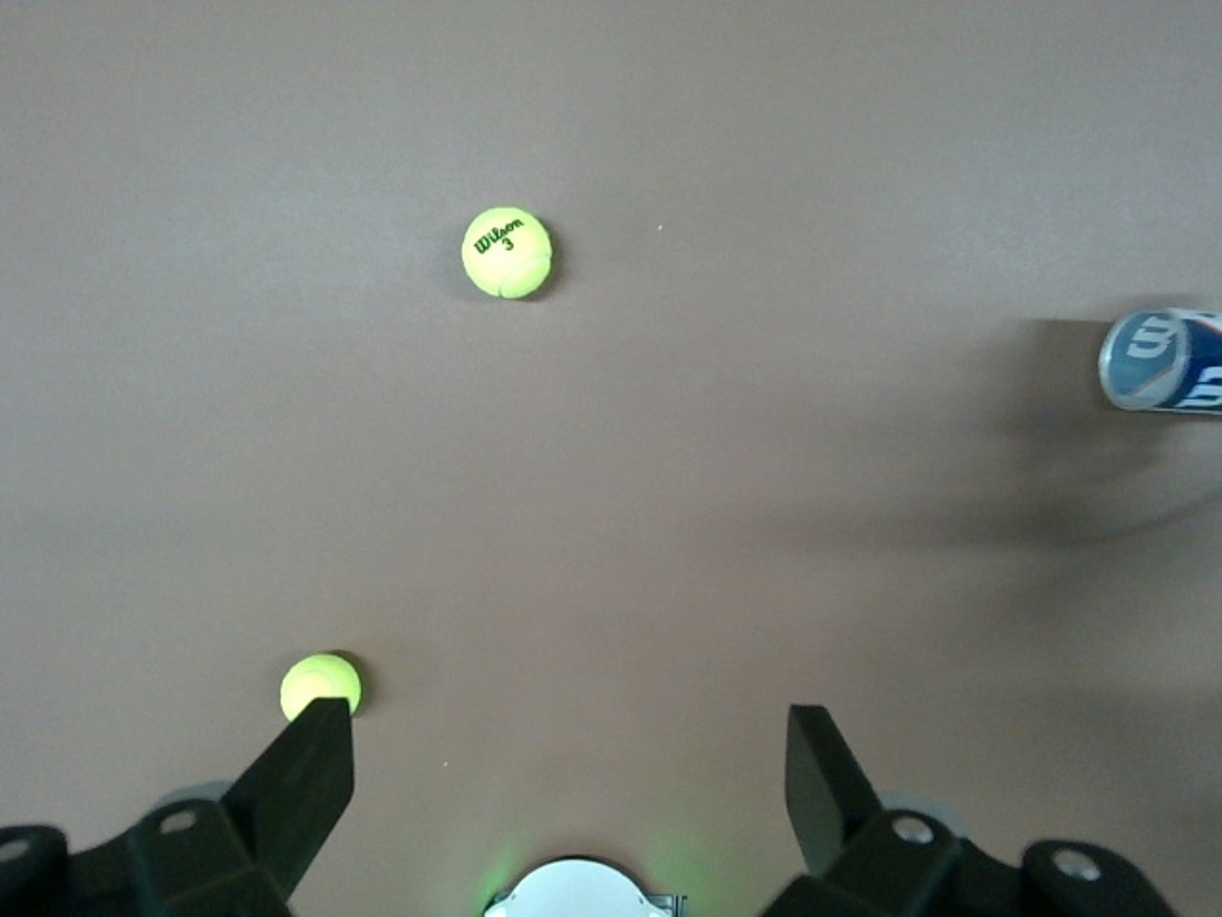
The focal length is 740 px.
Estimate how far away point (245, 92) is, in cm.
59.1
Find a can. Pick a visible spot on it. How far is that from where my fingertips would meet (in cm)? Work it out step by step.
Where the fingertips would meet: at (570, 746), depth: about 16.4 cm
Can: at (1159, 358), depth: about 55.6 cm
Forward = object depth - fingertip depth = 55.6 - 16.4 = 39.2 cm
Right of the fingertips: about 42.2 cm
Down from the fingertips: about -14.4 cm
Total distance = sqrt(forward^2 + right^2 + down^2) = sqrt(39.2^2 + 42.2^2 + (-14.4)^2) = 59.4 cm
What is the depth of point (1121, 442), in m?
0.627
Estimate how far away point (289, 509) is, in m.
0.662
